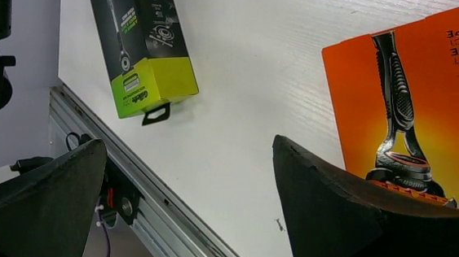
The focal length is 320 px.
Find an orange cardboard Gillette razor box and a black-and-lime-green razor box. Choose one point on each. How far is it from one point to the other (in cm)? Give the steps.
Orange cardboard Gillette razor box: pixel (392, 77), depth: about 19.4 cm
Black-and-lime-green razor box: pixel (146, 55), depth: about 33.2 cm
Offset across the image: about 17.5 cm
Depth offset = 33.2 - 19.4 = 13.8 cm
Distance = sqrt(offset across the image^2 + depth offset^2) = sqrt(17.5^2 + 13.8^2) = 22.3 cm
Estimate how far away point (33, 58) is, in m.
0.68
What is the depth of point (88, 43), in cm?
56.6
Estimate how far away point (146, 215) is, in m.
0.48
